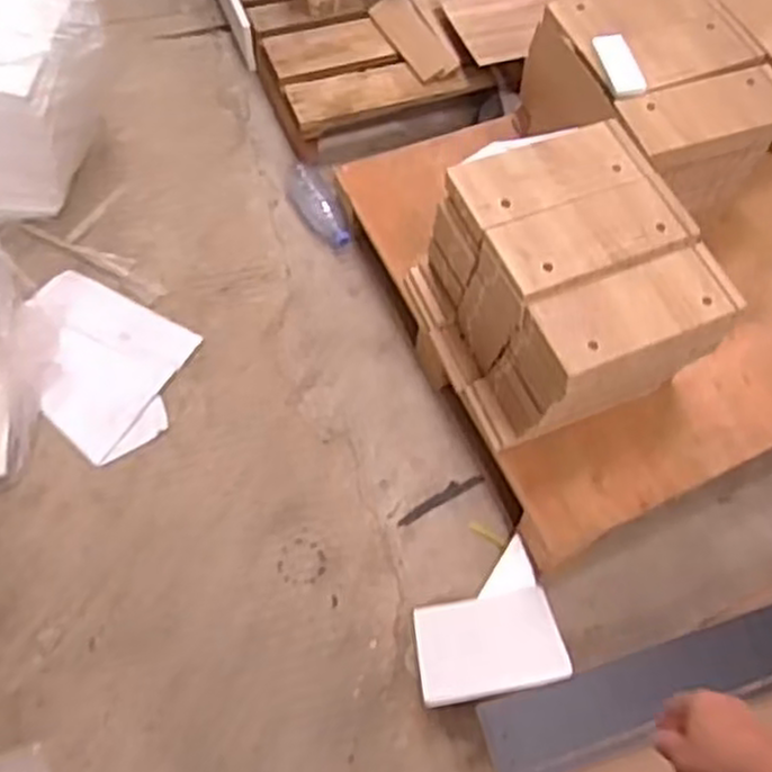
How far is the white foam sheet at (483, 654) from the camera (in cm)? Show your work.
Edge pixels: (417, 661), (560, 633)
Real span ≈ 21.3 cm
Span in the image = √((560 - 417)² + (661 - 633)²) = 146 px
Focal length ≈ 850 px
Distance = focal length · real span / span in the image = 850 · 21.3 / 146 = 124.0 cm
